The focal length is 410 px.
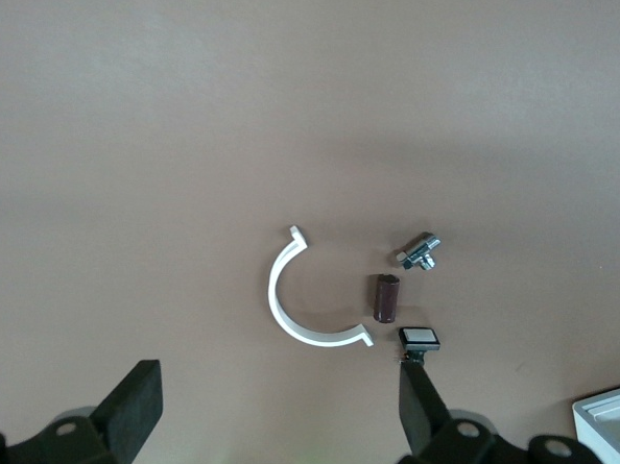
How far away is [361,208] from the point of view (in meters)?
0.524

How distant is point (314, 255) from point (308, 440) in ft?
1.025

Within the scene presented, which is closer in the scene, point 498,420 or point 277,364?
point 277,364

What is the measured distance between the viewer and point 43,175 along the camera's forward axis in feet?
1.603

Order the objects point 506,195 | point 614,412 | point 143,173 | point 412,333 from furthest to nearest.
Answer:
point 614,412 → point 412,333 → point 506,195 → point 143,173

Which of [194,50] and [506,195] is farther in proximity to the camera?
[506,195]

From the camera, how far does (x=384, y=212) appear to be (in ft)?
1.729

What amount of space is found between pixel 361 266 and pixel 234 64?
0.299m

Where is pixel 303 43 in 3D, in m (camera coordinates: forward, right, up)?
(0.460, -0.008, 0.216)

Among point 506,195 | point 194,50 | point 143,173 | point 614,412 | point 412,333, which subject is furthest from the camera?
point 614,412

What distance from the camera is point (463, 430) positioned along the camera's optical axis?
107 mm

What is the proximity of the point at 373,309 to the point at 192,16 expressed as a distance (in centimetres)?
43.0

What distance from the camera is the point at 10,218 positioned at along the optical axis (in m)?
0.502

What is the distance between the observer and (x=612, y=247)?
1.843ft

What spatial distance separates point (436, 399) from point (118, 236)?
1.603 ft

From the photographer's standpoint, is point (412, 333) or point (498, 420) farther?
point (498, 420)

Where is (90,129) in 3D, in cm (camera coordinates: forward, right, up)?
(47.5, -26.2, 12.2)

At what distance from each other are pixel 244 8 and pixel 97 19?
0.534 ft

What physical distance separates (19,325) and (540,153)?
2.400 feet

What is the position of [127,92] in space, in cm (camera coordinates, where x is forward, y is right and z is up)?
(46.5, -21.2, 16.3)

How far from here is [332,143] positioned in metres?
0.497

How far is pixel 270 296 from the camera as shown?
53.2 centimetres

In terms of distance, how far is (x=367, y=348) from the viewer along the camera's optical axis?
0.589 meters
